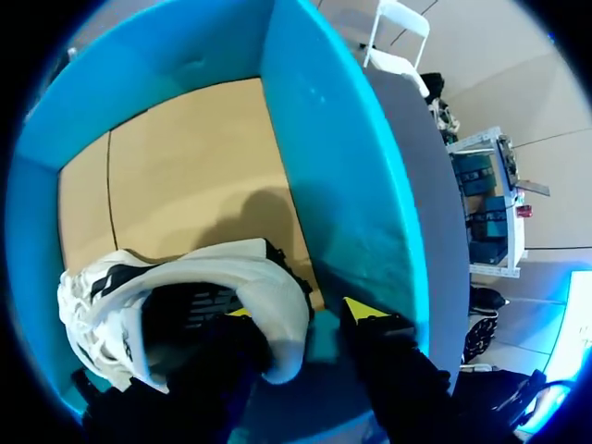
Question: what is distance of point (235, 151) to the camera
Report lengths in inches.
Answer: 6.9 in.

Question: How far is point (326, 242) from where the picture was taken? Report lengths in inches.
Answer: 5.7 in.

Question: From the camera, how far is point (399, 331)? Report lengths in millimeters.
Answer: 67 mm.

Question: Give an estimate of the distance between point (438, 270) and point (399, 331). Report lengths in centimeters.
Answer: 25.9 cm.

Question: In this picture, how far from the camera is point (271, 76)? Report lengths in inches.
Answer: 5.7 in.

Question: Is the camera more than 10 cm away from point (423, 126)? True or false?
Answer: True.

